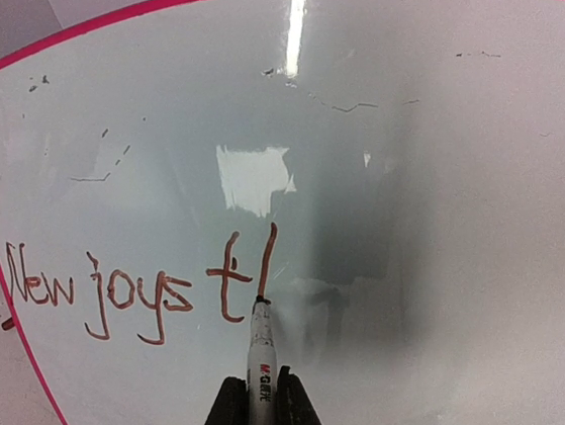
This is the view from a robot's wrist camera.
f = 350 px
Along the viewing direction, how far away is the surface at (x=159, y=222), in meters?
0.14
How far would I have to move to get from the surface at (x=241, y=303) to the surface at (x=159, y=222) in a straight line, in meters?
0.05
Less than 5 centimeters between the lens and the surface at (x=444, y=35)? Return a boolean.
False
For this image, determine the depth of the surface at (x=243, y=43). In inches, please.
5
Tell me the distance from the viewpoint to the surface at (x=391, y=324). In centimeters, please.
14
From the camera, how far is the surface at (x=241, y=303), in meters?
0.15
